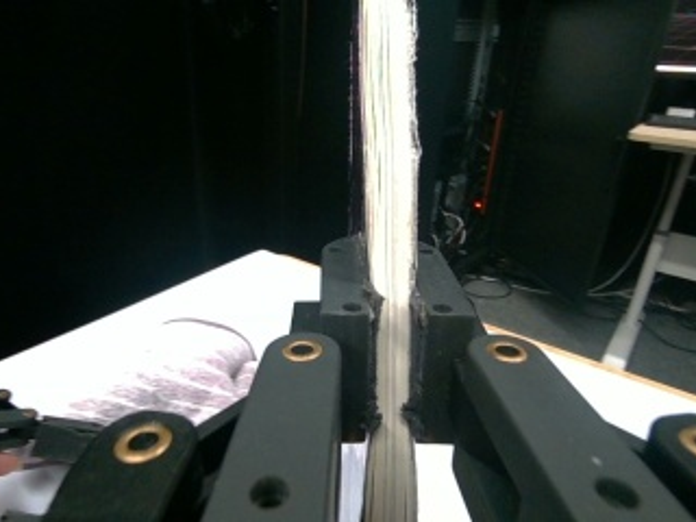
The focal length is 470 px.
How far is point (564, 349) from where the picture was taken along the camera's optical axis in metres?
1.588

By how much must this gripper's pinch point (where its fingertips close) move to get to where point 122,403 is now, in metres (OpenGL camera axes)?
(-0.158, -0.089, -0.200)

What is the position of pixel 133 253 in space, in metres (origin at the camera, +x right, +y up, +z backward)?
(-0.549, 0.019, -1.196)

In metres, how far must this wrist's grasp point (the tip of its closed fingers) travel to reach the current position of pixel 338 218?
1.465

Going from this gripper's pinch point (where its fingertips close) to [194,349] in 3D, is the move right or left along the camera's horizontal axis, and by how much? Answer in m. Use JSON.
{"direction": "left", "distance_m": 0.121}

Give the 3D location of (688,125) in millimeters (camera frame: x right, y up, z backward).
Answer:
(915, 366, -1280)

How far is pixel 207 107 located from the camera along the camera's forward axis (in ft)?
4.203

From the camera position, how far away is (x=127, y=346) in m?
0.448

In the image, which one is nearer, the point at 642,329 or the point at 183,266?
the point at 183,266

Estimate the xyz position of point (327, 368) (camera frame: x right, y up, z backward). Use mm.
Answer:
(-3, -16, -68)

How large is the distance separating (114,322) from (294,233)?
3.785ft

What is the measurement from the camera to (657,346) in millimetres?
1601

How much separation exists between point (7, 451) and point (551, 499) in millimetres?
308

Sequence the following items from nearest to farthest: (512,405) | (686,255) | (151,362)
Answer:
(512,405), (151,362), (686,255)

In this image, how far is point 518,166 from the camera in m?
1.784

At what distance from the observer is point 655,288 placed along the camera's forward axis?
73.95 inches

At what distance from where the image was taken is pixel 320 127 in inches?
57.62

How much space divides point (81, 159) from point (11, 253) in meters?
0.244

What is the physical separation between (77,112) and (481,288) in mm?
1543

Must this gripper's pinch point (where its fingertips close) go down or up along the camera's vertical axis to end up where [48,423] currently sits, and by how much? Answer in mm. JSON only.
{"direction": "down", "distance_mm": 86}

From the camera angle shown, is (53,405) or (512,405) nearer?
(512,405)

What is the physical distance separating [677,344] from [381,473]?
1908 millimetres

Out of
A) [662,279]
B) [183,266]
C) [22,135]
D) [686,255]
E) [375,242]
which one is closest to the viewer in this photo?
[375,242]

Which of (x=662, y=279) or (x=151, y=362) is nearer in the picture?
(x=151, y=362)

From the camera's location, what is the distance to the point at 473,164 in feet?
6.350

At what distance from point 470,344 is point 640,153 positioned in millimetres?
1712

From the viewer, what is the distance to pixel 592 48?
144.1cm
